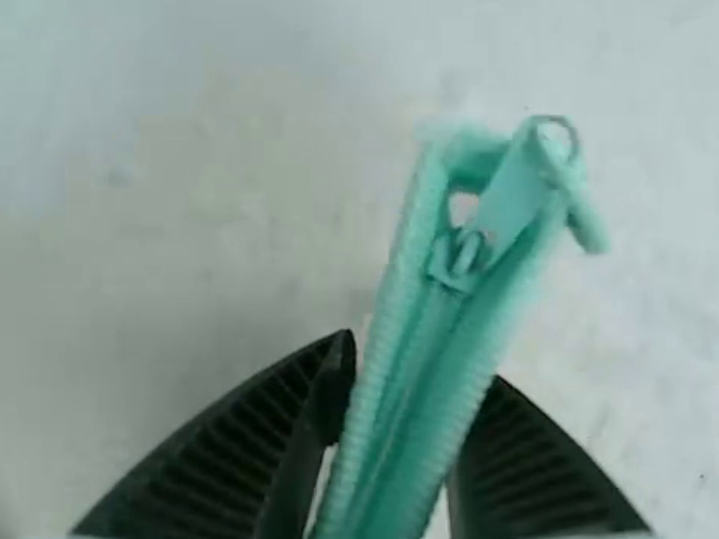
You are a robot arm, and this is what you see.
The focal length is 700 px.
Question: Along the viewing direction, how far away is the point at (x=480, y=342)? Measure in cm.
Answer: About 10.9 centimeters

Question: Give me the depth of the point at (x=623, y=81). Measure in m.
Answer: About 0.274 meters

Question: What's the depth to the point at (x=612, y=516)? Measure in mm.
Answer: About 86 millimeters

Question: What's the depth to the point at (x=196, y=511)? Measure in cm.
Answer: About 9.0 centimeters

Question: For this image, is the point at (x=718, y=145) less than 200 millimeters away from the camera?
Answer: Nope

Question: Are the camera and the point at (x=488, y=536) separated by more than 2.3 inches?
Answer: Yep

